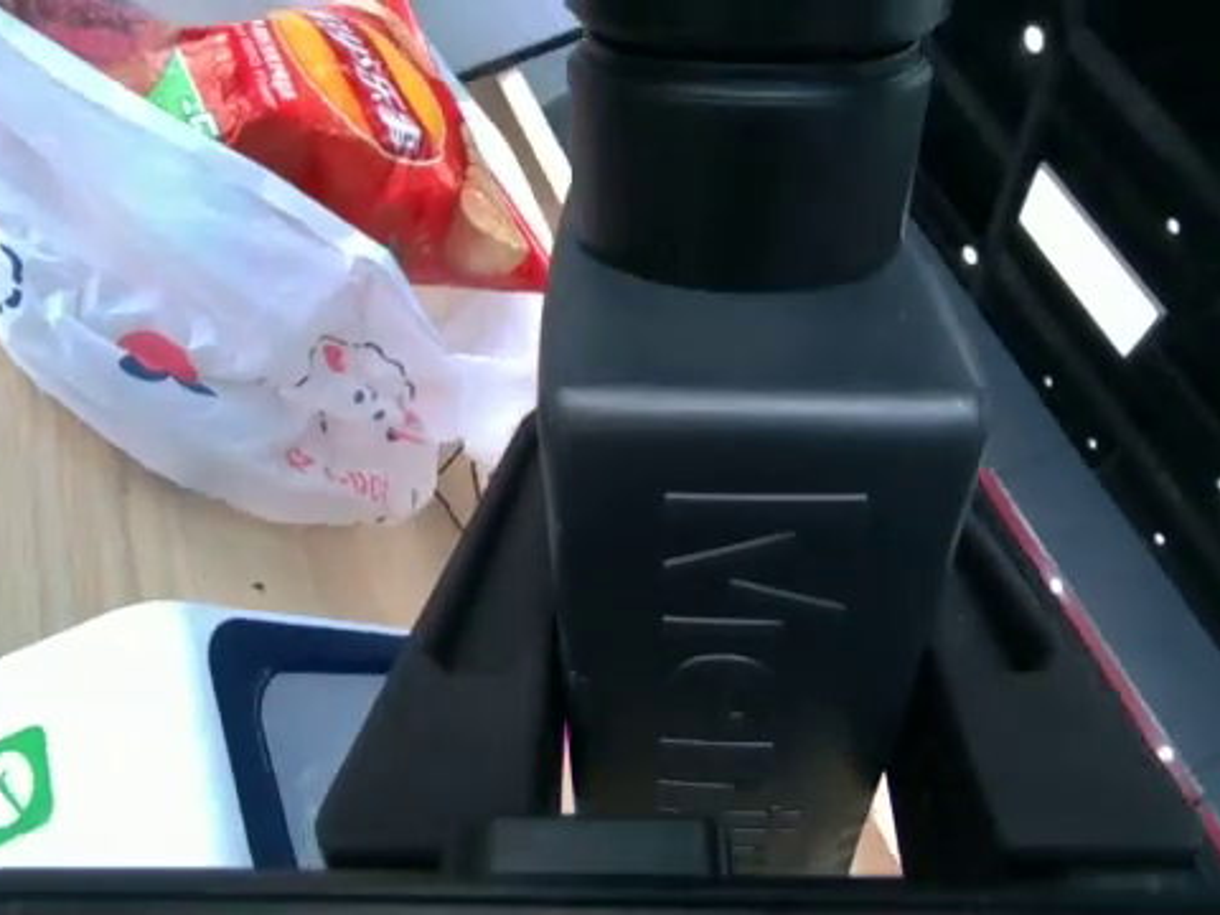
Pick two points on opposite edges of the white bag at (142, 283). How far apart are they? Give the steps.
True span: about 8.8 cm
Edge pixels: (75, 411), (217, 144)
Span in the image = sqrt((217 - 75)^2 + (411 - 144)^2) = 302 px
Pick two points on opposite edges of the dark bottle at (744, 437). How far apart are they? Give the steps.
True span: about 3.3 cm
Edge pixels: (542, 437), (982, 437)
Span in the image = 982 - 542 = 440 px
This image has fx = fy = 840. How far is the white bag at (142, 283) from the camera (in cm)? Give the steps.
Distance from the camera = focal length * true span / span in the image = 840 * 8.8 / 302 = 24.5 cm
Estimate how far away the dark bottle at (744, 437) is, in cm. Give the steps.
Distance from the camera = focal length * true span / span in the image = 840 * 3.3 / 440 = 6.3 cm
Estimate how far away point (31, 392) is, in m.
0.239
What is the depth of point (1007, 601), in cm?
8.7
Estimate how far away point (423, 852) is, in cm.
6.3
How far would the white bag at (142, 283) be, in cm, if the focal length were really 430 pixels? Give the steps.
Distance from the camera = focal length * true span / span in the image = 430 * 8.8 / 302 = 12.5 cm
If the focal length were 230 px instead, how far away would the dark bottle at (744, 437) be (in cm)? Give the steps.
Distance from the camera = focal length * true span / span in the image = 230 * 3.3 / 440 = 1.7 cm
